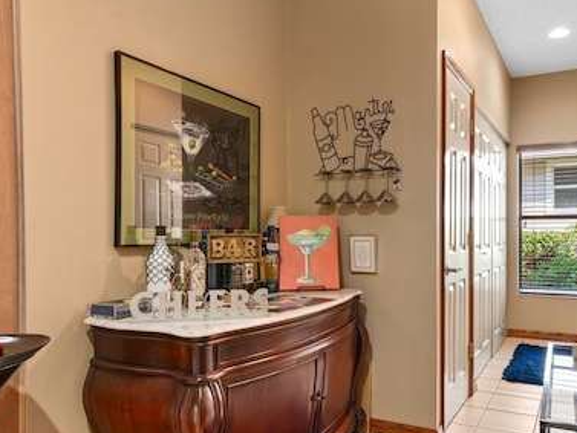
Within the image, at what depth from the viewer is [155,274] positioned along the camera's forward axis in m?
2.01

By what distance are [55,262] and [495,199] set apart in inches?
154

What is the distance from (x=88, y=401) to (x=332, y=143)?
1.93 meters

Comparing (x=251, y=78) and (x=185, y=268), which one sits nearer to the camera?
(x=185, y=268)

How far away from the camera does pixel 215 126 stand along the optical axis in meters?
2.54

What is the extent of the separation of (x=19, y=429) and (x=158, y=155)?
1.21m

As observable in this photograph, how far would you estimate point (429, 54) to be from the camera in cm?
260

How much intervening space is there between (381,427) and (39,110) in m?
2.39

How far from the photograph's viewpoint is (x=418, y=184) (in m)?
2.60

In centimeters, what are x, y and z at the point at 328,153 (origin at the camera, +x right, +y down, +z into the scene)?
(27, -41, 295)

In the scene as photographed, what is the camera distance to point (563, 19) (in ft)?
11.9

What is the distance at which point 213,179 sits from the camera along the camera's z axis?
2.51m

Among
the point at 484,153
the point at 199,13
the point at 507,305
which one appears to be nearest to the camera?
the point at 199,13

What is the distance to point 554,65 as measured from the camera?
465 cm

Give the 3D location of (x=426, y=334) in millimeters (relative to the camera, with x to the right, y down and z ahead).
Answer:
(816, 697, 2536)

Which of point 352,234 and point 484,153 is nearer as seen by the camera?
point 352,234

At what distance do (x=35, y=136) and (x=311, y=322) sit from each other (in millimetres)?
1324

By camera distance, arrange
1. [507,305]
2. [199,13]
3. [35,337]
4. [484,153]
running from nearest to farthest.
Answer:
[35,337] < [199,13] < [484,153] < [507,305]

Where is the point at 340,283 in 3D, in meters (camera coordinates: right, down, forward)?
(0.34, 0.43, 2.80)

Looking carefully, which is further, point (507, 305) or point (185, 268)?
point (507, 305)

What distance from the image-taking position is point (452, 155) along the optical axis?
2.87 meters

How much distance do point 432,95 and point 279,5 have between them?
4.13ft

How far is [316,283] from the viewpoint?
2.69m
